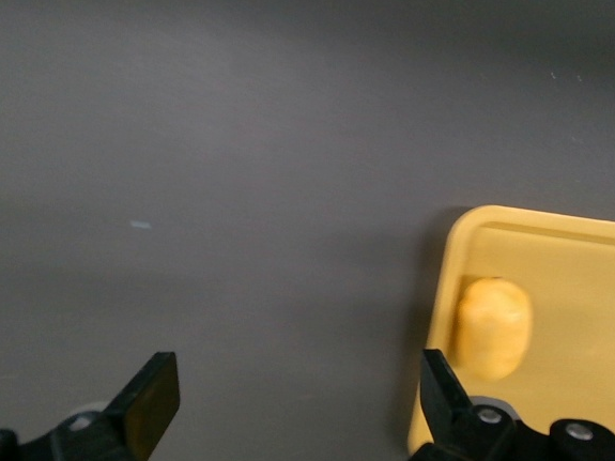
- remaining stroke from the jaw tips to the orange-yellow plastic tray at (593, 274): 21.6 centimeters.
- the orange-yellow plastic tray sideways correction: Right by 25.6 centimeters.
